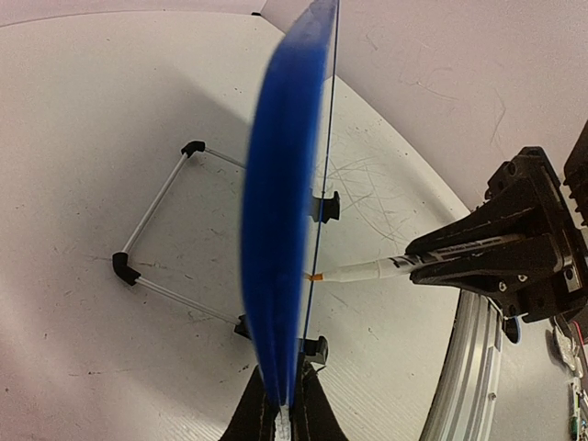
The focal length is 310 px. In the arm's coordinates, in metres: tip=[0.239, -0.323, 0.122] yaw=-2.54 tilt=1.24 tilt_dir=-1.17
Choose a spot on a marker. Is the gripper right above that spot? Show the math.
Marker: pixel (399, 265)
Going straight down, the gripper lands at: (194, 404)
Gap right in the image ≈ 0.063 m
Gap up in the image ≈ 0.058 m
Image right, in the arm's axes = (cos(yaw), sin(yaw)) = (cos(-2.54), sin(-2.54)) = (-0.824, -0.566)
Image up, in the arm's axes = (-sin(yaw), cos(yaw)) = (0.566, -0.824)
Move = gap right × image right + gap up × image up = 0.063 × (-0.824, -0.566) + 0.058 × (0.566, -0.824) = (-0.019, -0.083) m
Goal = tip + move = (0.239, -0.323) + (-0.019, -0.083) = (0.220, -0.406) m
Length of the move = √((-0.019)² + (-0.083)²) = 0.085 m
Lined up (within 0.02 m)? 0.085 ≥ 0.02, so no
